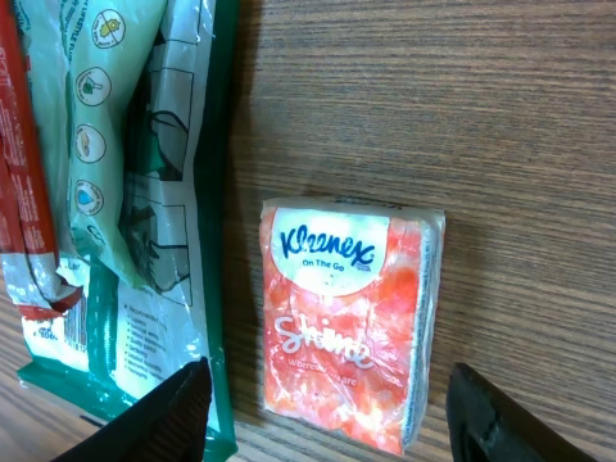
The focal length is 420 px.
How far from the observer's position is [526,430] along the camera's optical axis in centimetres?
6.2

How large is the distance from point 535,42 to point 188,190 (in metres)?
0.120

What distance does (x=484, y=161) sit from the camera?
4.77 inches

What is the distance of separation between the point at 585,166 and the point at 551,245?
0.078 feet

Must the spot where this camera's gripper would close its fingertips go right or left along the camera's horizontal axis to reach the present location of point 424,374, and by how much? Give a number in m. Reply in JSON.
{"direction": "right", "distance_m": 0.031}

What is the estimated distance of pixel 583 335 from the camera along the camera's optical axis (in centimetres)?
11.7

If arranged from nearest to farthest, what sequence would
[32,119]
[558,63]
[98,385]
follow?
[558,63] < [32,119] < [98,385]

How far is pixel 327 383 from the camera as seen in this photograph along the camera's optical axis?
0.128 meters

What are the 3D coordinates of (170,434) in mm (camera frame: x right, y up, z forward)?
(-24, -35, 73)

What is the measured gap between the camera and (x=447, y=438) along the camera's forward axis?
0.144m

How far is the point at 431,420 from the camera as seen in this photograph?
0.145m

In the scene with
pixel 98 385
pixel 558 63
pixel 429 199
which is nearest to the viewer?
pixel 558 63

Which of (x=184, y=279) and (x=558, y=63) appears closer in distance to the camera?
(x=558, y=63)

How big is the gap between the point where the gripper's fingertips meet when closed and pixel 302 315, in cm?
3.5

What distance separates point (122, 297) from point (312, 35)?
13.8cm

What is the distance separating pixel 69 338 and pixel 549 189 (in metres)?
0.222

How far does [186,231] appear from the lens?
0.155m

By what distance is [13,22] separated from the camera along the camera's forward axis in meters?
0.145

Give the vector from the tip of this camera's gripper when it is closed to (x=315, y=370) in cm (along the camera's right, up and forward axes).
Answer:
(-0.2, -0.9, 3.5)

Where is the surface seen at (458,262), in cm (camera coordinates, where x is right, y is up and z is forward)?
(4.8, -1.0, 13.0)

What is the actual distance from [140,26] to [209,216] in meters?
0.068

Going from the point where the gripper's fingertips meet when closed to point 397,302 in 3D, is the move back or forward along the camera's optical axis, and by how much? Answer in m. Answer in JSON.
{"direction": "forward", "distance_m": 0.019}

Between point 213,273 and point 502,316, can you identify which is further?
point 213,273

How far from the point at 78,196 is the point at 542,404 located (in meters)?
0.169

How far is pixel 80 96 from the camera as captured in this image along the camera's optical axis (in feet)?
0.458

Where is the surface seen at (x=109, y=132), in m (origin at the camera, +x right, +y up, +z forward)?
(-0.067, 0.033, 0.143)

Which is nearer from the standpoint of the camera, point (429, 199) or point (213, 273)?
point (429, 199)
